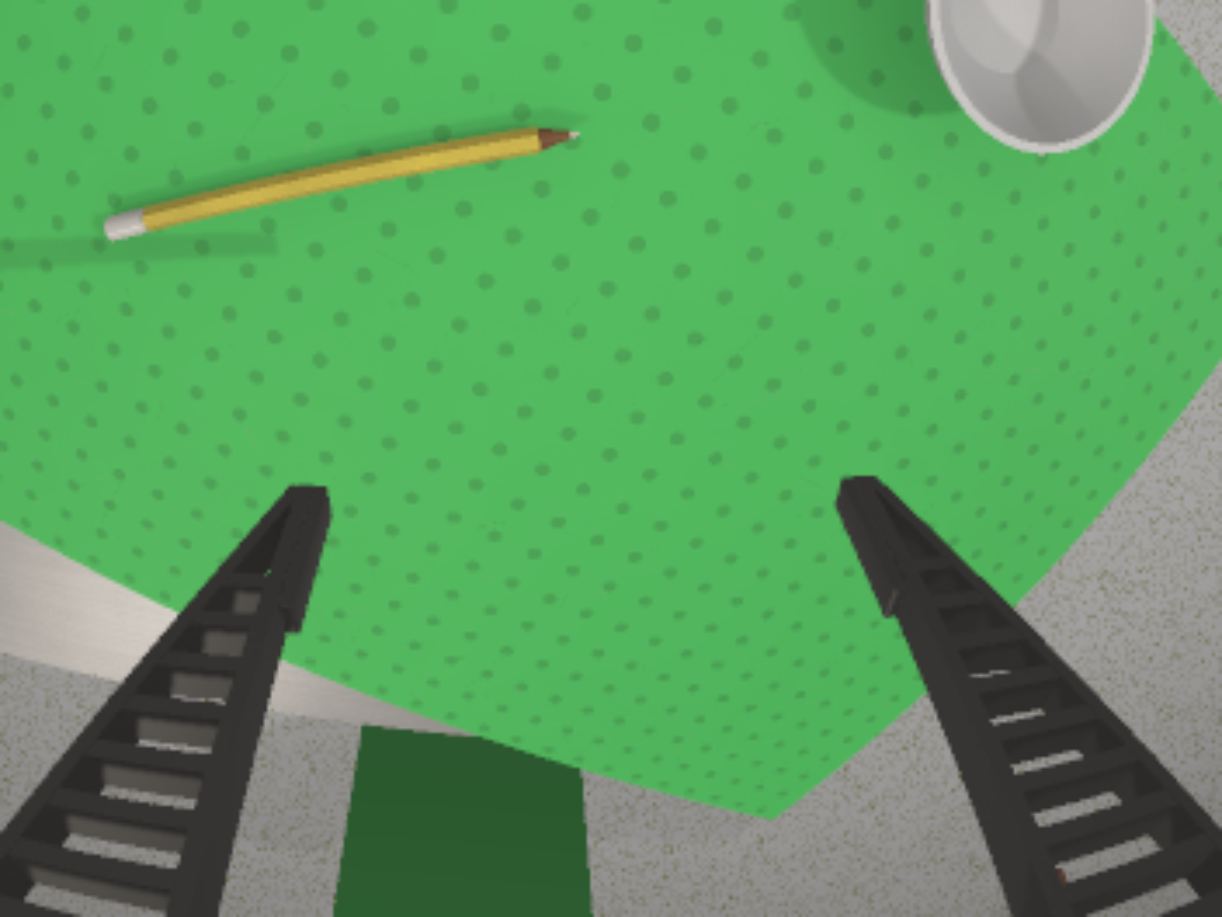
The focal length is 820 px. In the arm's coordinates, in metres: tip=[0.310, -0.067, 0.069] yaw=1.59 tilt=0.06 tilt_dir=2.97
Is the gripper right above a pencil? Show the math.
Pencil: pixel (335, 178)
Spot straight below the gripper: (557, 265)
Offset right in the picture ≈ -0.063 m
Offset up in the picture ≈ 0.030 m
Picture right, in the arm's axes = (cos(yaw), sin(yaw)) = (cos(1.59), sin(1.59)) = (-0.019, 1.000)
Picture up, in the arm's axes = (-sin(yaw), cos(yaw)) = (-1.000, -0.019)
Move = offset right * picture right + offset up * picture up = -0.063 * (-0.019, 1.000) + 0.030 * (-1.000, -0.019) = (-0.029, -0.064) m
Target = tip + move = (0.310, -0.067) + (-0.029, -0.064) = (0.281, -0.131) m
Distance to move = sqrt((-0.029)^2 + (-0.064)^2) = 0.070 m
Lined up (within 0.02 m)? 0.070 >= 0.02, so no
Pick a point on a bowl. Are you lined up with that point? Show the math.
Bowl: pixel (1039, 12)
Spot straight below the gripper: (557, 265)
Offset right in the picture ≈ 0.150 m
Offset up in the picture ≈ 0.089 m
Picture right, in the arm's axes = (cos(yaw), sin(yaw)) = (cos(1.59), sin(1.59)) = (-0.019, 1.000)
Picture up, in the arm's axes = (-sin(yaw), cos(yaw)) = (-1.000, -0.019)
Move = offset right * picture right + offset up * picture up = 0.150 * (-0.019, 1.000) + 0.089 * (-1.000, -0.019) = (-0.092, 0.148) m
Target = tip + move = (0.310, -0.067) + (-0.092, 0.148) = (0.218, 0.081) m
Distance to move = sqrt((-0.092)^2 + 0.148^2) = 0.174 m
Lined up (within 0.02 m)? 0.174 >= 0.02, so no
